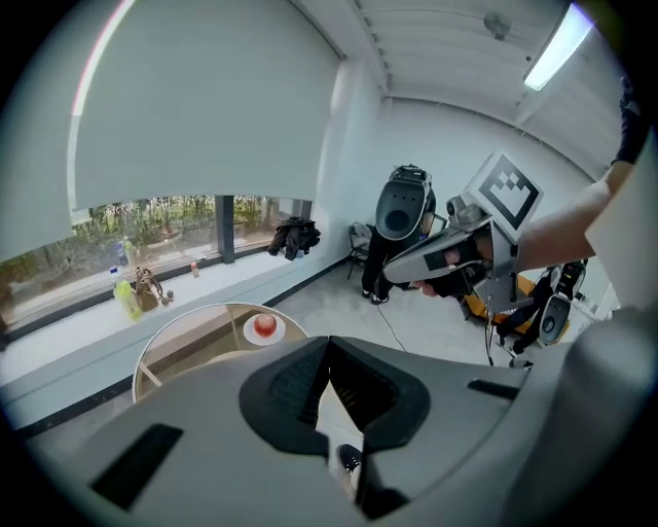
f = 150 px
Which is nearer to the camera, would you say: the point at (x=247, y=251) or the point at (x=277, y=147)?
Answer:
the point at (x=277, y=147)
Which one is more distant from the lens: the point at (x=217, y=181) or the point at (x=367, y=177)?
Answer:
the point at (x=367, y=177)
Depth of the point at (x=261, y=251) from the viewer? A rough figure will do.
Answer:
1.4 m
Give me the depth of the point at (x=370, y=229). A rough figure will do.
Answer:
2.3 m
